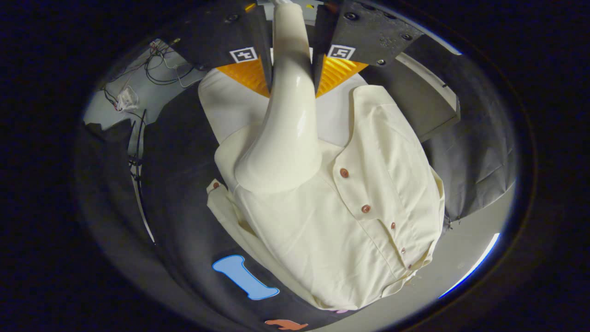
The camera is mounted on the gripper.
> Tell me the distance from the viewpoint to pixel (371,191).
approx. 19.9cm
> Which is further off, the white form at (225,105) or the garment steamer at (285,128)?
the white form
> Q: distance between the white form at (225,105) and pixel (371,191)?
approx. 25.3cm
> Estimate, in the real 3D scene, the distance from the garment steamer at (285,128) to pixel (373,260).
approx. 29.0cm
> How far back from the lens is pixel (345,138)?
approx. 22.3cm
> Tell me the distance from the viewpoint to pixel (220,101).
approx. 18.2cm
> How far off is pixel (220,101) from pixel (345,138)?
approx. 19.8cm
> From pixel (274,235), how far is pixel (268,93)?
approx. 18.6cm
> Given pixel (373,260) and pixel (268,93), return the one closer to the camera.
pixel (268,93)
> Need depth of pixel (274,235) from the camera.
approx. 17.0cm
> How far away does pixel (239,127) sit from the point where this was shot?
approx. 18.1cm
